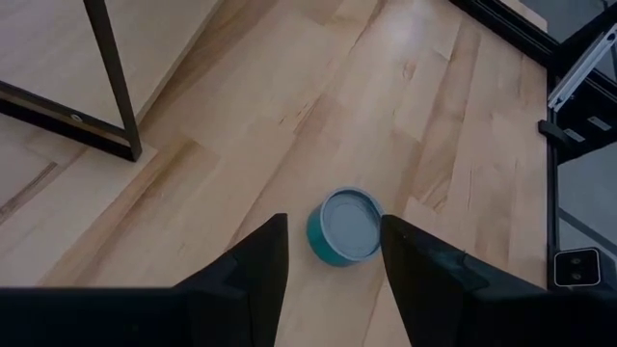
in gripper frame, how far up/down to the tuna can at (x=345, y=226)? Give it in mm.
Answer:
down 80 millimetres
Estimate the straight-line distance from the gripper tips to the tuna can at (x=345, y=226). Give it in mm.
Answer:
168 millimetres
